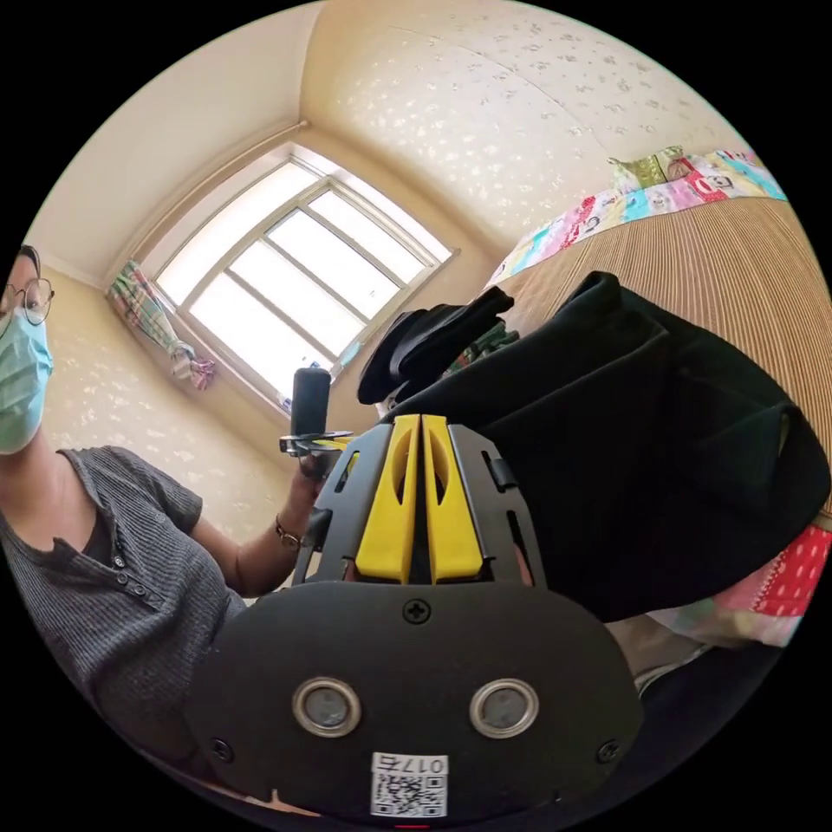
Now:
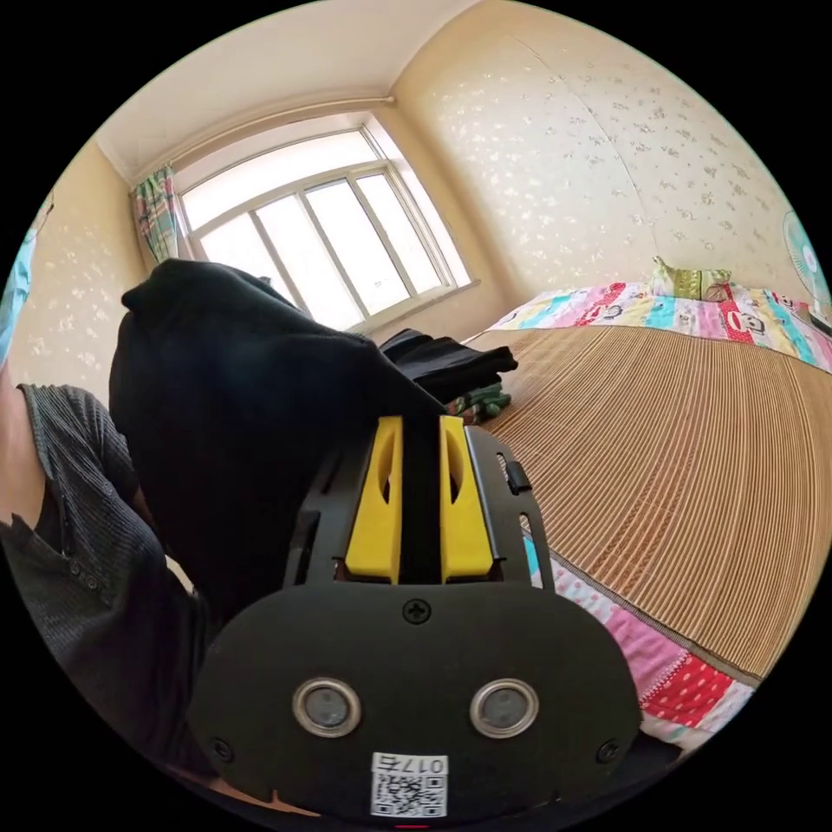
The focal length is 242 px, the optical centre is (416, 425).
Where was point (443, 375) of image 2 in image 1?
[442, 333]
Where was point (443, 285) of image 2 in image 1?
[427, 267]
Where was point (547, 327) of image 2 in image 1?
[536, 262]
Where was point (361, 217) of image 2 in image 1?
[327, 235]
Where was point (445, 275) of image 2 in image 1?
[425, 257]
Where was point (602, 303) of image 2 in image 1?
[580, 221]
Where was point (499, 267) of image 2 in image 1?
[473, 229]
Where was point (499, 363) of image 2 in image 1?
[494, 304]
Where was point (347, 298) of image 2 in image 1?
[345, 314]
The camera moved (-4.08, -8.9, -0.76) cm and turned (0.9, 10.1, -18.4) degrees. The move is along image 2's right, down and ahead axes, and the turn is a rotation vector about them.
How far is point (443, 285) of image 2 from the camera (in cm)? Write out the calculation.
In image 1: (427, 267)
Lens distortion: too large to triangulate
Estimated depth: about 230.4 cm
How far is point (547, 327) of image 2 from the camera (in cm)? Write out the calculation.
In image 1: (536, 262)
Lens distortion: too large to triangulate
Estimated depth: about 119.6 cm
